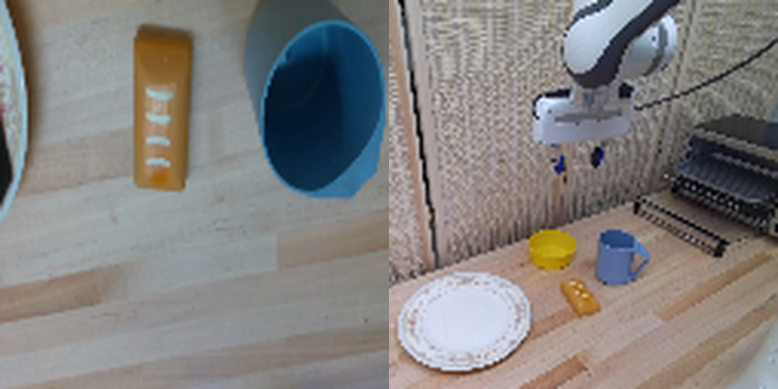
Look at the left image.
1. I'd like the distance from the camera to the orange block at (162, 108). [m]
Its depth is about 0.296m.
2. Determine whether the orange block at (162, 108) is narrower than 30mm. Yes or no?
No
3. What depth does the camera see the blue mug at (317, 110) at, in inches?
I'd estimate 11.7in.
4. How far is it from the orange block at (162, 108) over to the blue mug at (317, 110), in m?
Around 0.122m.
